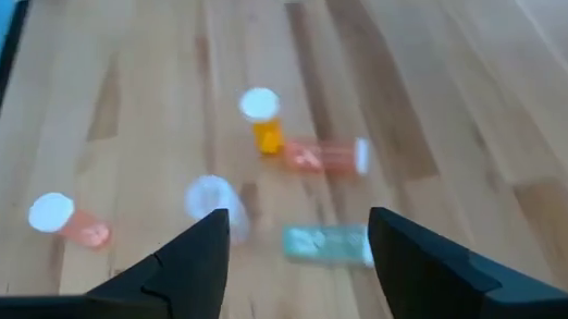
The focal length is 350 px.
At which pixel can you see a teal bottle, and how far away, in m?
(326,242), 0.260 m

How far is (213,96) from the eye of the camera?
33.5 centimetres

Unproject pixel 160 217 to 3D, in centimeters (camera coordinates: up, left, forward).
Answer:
(-4.7, 10.1, 28.2)

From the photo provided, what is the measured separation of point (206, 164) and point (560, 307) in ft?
0.904

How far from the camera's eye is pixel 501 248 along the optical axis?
0.812 feet

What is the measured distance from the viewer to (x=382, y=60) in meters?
0.335

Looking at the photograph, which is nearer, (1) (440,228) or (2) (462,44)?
(1) (440,228)

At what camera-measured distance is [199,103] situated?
332 millimetres

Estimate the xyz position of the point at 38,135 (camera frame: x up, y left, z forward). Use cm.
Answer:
(2.3, 24.0, 33.4)

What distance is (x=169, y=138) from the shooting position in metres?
0.318

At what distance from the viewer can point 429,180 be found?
276 millimetres

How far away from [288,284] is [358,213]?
0.242ft

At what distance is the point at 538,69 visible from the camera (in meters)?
0.313

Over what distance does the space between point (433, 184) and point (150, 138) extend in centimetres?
24.5

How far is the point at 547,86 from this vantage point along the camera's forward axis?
304mm

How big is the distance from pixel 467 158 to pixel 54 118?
38.0 cm

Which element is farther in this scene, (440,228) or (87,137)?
(87,137)

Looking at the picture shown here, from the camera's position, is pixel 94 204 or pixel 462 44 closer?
pixel 94 204
